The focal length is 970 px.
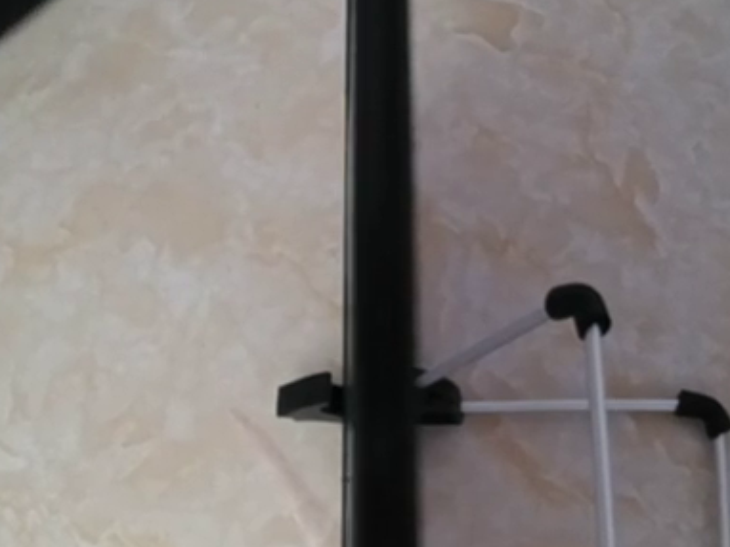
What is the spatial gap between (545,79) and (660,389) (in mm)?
159

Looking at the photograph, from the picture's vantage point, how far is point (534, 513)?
14.86 inches

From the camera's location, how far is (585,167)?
1.429ft

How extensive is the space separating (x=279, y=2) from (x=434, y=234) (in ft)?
0.522

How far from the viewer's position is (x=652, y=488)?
37.4 cm

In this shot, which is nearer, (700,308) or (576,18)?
(700,308)

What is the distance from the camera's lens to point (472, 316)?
415 millimetres

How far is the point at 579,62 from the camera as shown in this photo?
0.459 meters

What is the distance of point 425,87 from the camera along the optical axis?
463mm

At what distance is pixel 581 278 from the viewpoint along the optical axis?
416 millimetres

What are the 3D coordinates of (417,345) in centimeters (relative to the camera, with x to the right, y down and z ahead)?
(2.2, 3.0, 41.3)

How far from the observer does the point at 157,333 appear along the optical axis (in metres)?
0.432

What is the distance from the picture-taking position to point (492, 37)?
0.471 metres

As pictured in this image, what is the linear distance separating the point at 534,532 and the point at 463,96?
20.6cm

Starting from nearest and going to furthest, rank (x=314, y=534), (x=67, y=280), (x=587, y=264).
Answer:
1. (x=314, y=534)
2. (x=587, y=264)
3. (x=67, y=280)

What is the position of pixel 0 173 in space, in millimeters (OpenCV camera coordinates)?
(-186, -52, 482)

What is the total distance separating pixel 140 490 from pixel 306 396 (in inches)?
3.37

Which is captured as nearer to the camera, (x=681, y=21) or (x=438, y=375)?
(x=438, y=375)

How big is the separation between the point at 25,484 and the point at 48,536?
0.026 meters

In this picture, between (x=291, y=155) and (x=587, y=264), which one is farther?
(x=291, y=155)

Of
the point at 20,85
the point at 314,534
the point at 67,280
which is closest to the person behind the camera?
the point at 314,534

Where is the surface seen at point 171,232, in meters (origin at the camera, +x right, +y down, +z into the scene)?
(-0.091, -0.020, 0.452)

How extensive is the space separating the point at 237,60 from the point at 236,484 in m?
0.215
